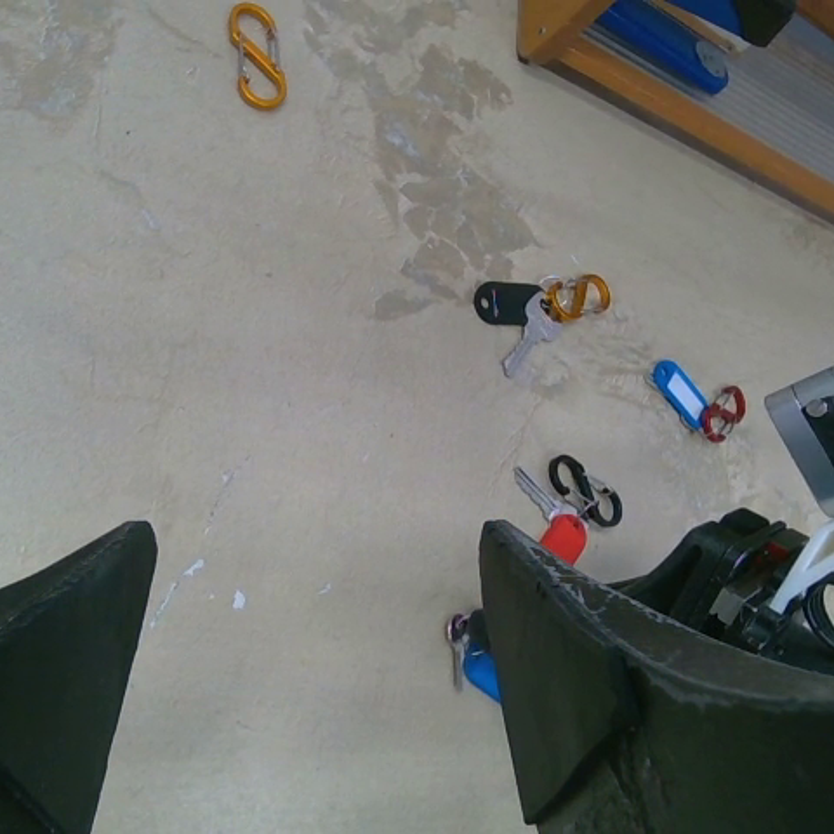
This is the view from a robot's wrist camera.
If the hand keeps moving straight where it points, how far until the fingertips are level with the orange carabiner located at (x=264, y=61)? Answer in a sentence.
The orange carabiner located at (x=264, y=61) lies ahead of the gripper tips, along the gripper axis, by 24.7 centimetres.
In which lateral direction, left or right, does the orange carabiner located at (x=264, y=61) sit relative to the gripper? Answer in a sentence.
The lateral correction needed for the orange carabiner located at (x=264, y=61) is to the left.
